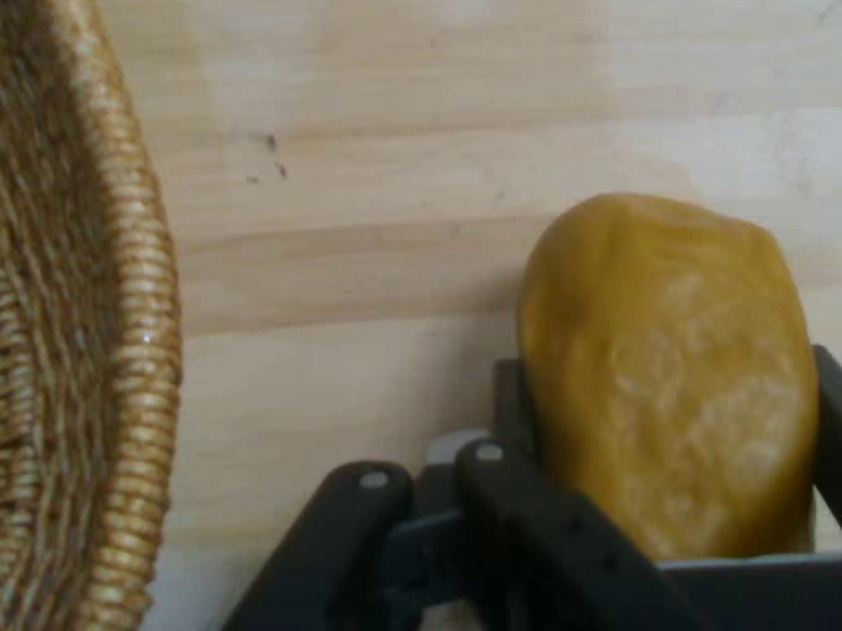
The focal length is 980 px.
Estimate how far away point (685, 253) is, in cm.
16.8
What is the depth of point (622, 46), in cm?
26.1
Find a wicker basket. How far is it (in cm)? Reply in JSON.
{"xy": [77, 341], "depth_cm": 21.5}
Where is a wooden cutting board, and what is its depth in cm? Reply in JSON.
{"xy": [531, 65], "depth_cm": 25.8}
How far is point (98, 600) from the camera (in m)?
0.15
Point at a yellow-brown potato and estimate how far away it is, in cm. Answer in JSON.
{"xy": [669, 364], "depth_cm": 15.5}
